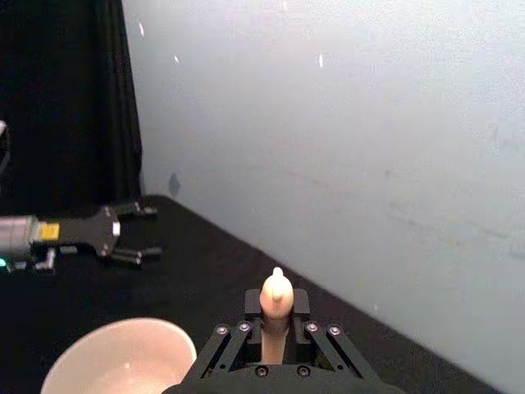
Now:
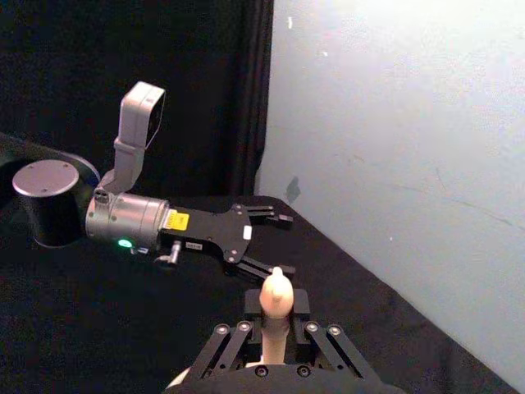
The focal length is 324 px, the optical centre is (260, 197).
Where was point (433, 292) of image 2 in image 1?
[285, 244]
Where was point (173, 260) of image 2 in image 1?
[49, 266]
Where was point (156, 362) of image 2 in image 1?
[52, 355]
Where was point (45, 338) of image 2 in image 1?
out of view
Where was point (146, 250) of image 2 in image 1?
[24, 264]
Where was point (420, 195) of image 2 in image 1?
[263, 172]
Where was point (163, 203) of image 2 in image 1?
[30, 218]
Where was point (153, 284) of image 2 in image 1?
[41, 295]
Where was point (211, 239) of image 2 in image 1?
[83, 240]
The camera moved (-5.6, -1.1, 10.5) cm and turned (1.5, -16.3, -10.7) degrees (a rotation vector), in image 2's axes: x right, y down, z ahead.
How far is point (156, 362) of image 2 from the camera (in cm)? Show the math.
In image 1: (52, 355)
Lens distortion: small
With the camera's turn undone = (52, 355) rotated by (-1.5, 16.3, 10.7) degrees = (141, 315)
Parallax in y = 315 − 362 = -47 px
Pixels from centre = 315 − 197 = 118 px
Depth = (focal length × move down − pixels from centre × move ahead) ÷ parallax = (324 × (-1.1) − 118 × 10.5) ÷ (-47) = (-356.4 − 1239) ÷ (-47) = -1595.4 ÷ (-47) = 33.9 cm
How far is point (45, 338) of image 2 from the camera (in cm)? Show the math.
In image 1: out of view, so can't triangulate
Depth ≈ 34.5 cm
